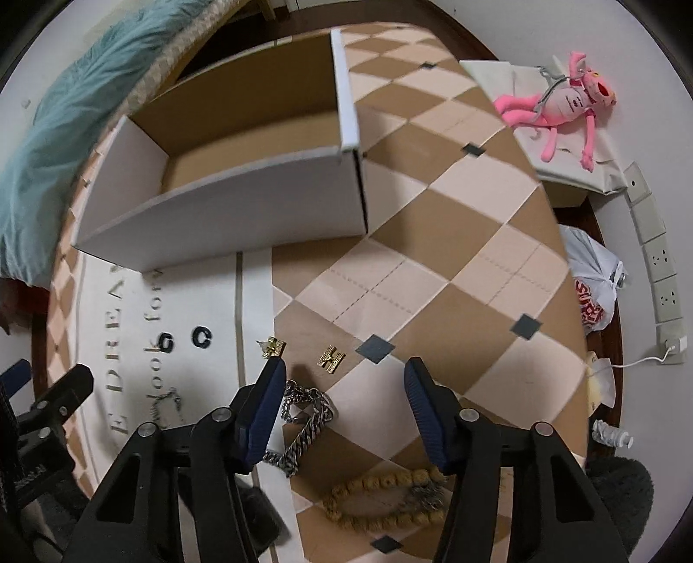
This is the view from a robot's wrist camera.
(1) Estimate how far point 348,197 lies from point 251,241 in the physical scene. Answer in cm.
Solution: ~6.5 centimetres
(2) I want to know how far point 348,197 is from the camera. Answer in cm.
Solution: ~10.6 centimetres
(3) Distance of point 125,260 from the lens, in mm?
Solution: ~137 millimetres
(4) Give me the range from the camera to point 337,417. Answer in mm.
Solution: ~126 millimetres
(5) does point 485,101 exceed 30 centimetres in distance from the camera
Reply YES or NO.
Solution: NO
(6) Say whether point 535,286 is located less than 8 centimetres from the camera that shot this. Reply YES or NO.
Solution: NO
